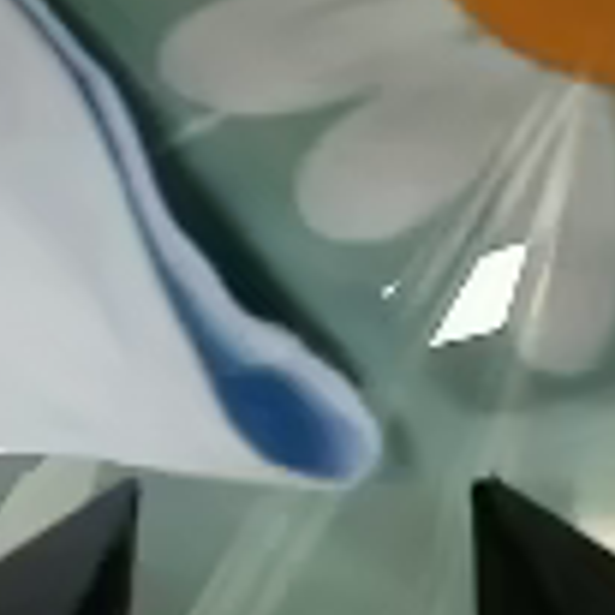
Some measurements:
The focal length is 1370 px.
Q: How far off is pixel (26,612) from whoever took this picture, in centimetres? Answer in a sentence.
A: The camera is separated from pixel (26,612) by 14.7 centimetres.
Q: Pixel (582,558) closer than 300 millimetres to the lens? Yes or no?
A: Yes
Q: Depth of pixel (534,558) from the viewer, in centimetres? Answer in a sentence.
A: The camera sees pixel (534,558) at a depth of 16.6 centimetres.
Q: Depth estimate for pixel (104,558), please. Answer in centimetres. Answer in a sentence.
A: From the viewpoint of this photo, pixel (104,558) is 16.8 centimetres away.
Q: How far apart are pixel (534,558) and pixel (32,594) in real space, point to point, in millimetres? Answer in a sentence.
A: Pixel (534,558) and pixel (32,594) are 59 millimetres apart.
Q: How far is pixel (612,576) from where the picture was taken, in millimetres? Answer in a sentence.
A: In this image, the depth of pixel (612,576) is roughly 158 millimetres.
